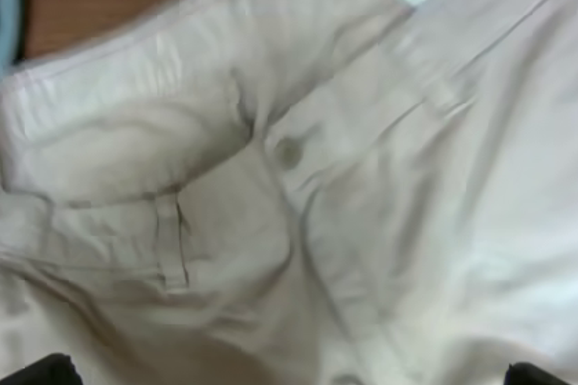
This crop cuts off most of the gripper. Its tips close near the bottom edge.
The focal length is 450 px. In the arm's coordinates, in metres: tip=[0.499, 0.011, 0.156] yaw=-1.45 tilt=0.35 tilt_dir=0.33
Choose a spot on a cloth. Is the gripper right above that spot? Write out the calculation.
Cloth: at (322, 199)
Going straight down, the gripper lands at: (310, 246)
Error right in the image ~ 0.006 m
Error up in the image ~ 0.027 m
Image right, in the arm's axes = (cos(yaw), sin(yaw)) = (cos(-1.45), sin(-1.45)) = (0.121, -0.993)
Image up, in the arm's axes = (-sin(yaw), cos(yaw)) = (0.993, 0.121)
Move = error right * image right + error up * image up = 0.006 * (0.121, -0.993) + 0.027 * (0.993, 0.121) = (0.028, -0.003) m
Goal = tip + move = (0.499, 0.011) + (0.028, -0.003) = (0.527, 0.008) m
Distance to move = sqrt(0.028**2 + (-0.003)**2) = 0.028 m
Lined up (within 0.02 m)? 0.028 >= 0.02, so no
